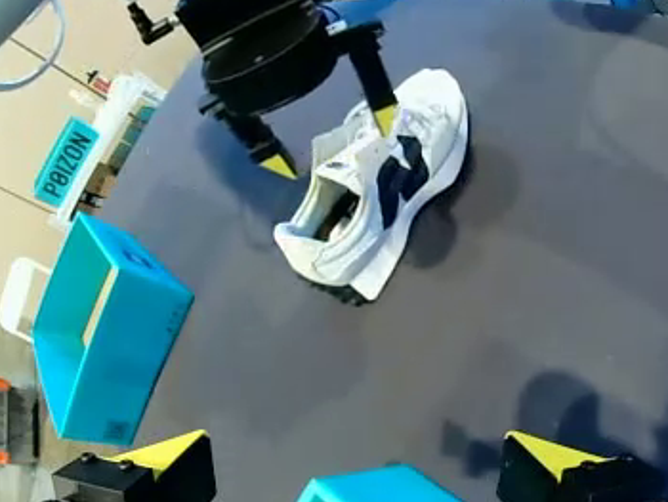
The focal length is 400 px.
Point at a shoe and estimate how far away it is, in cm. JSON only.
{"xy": [373, 180], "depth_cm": 36.8}
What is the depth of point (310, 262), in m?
0.374
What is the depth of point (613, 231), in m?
0.323
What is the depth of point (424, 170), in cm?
40.2
